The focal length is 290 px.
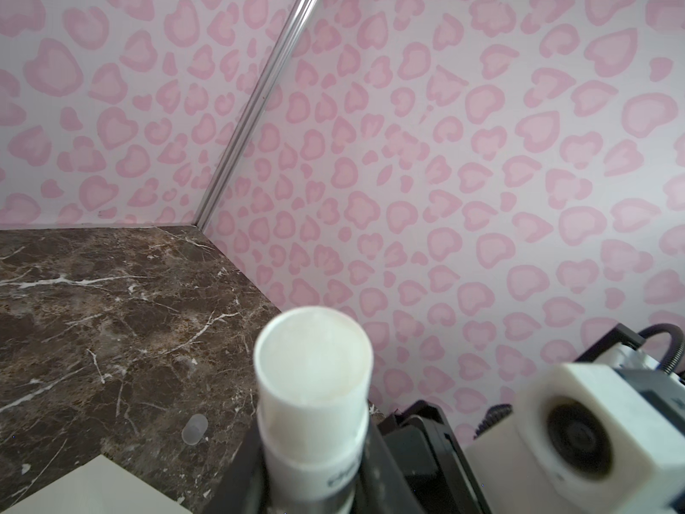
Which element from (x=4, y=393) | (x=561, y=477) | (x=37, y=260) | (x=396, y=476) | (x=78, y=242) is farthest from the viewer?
(x=78, y=242)

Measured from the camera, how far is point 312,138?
2.389 ft

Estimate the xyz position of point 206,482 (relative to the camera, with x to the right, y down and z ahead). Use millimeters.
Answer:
(-167, 257, 333)

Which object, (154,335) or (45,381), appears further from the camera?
(154,335)

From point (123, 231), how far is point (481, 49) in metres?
0.83

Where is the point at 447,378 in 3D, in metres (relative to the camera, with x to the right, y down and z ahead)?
(0.235, 0.261, 0.696)

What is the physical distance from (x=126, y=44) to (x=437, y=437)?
2.102 feet

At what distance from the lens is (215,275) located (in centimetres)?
66.2

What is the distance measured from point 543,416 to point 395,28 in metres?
0.76

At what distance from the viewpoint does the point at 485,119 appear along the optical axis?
24.84 inches

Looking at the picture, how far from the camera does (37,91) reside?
0.37 meters

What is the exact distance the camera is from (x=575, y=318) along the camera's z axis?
622mm

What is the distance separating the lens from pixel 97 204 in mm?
537

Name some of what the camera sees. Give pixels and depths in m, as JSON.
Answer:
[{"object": "small translucent cap", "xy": [195, 428], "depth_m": 0.348}]

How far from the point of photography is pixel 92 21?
15.02 inches

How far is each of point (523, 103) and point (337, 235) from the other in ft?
1.49

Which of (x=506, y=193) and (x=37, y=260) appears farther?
(x=506, y=193)

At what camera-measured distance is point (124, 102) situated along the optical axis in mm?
477
